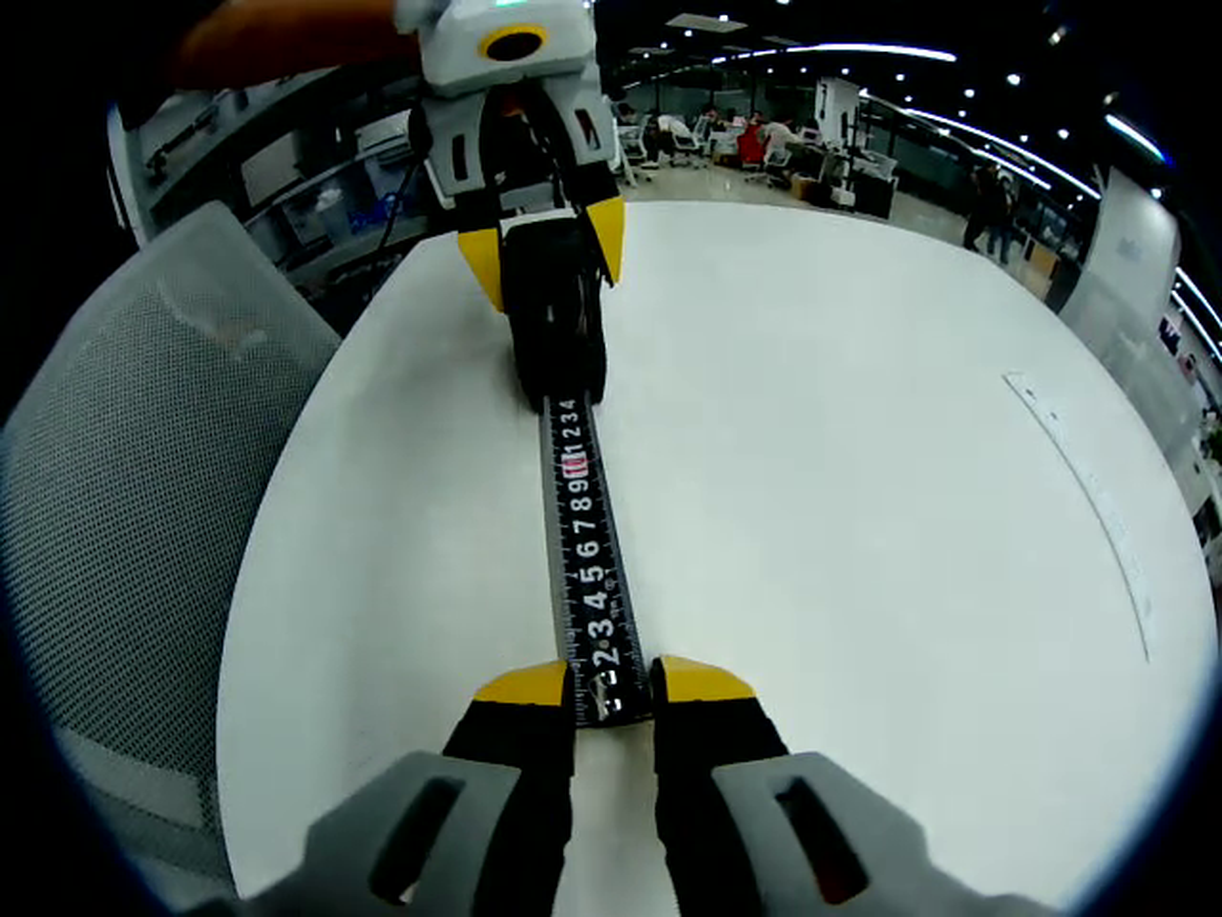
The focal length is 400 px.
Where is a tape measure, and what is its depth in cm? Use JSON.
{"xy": [596, 625], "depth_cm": 12.6}
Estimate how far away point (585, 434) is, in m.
0.178
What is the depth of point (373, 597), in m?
0.143
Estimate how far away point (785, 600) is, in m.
0.138
